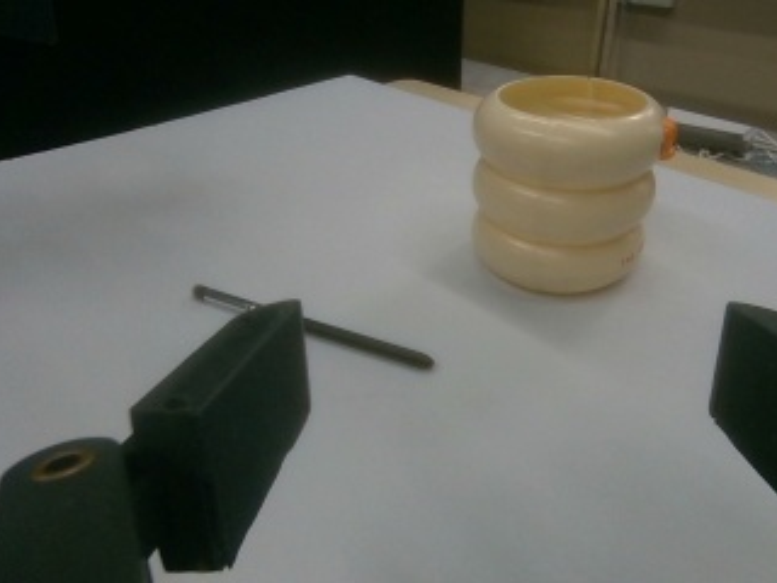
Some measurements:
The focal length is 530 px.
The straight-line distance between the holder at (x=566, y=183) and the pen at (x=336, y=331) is 13.6 cm.
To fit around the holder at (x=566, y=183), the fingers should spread 9.4 cm.
